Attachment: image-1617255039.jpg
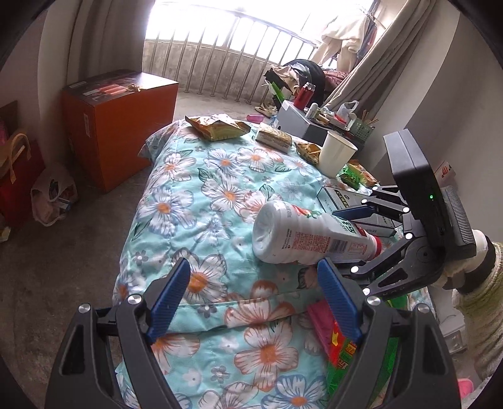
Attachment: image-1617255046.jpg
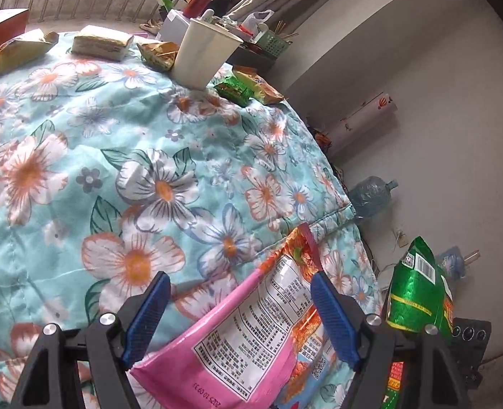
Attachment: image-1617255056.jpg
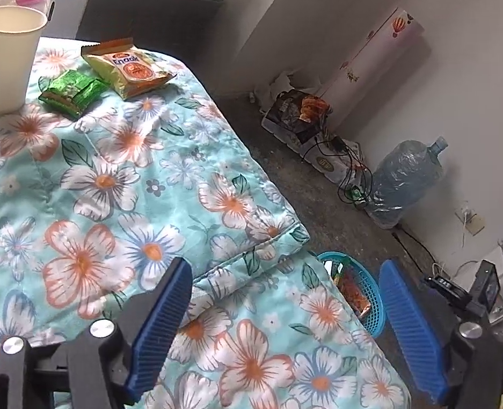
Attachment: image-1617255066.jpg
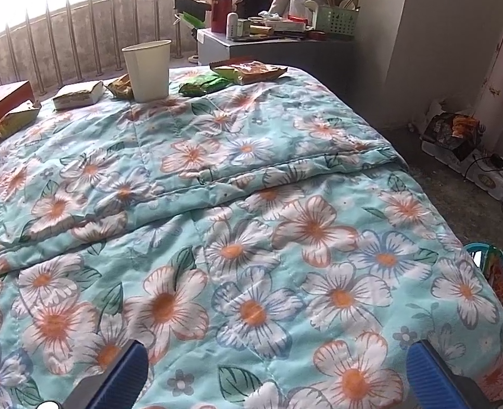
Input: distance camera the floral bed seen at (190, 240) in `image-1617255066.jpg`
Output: Approximately 0.254 m.
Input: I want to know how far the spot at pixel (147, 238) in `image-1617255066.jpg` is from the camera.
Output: I'd say 0.254 m.
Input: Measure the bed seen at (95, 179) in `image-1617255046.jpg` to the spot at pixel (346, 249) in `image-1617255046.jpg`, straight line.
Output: approx 0.320 m
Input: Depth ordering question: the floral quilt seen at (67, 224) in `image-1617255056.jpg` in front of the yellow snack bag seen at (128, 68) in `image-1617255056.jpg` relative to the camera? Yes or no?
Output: Yes.
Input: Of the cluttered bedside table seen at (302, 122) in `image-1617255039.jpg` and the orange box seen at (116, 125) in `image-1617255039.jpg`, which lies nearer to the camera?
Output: The orange box is nearer the lens.
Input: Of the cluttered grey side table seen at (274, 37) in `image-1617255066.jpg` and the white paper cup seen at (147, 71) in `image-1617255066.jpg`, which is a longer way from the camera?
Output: Probably the cluttered grey side table.
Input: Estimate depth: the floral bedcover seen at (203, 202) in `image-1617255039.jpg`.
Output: Somewhere near 0.223 m.
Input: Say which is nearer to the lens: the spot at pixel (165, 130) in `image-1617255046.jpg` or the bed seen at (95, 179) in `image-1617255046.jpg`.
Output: It's the bed seen at (95, 179) in `image-1617255046.jpg`.
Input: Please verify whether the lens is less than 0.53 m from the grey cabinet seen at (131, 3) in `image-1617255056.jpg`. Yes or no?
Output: No.
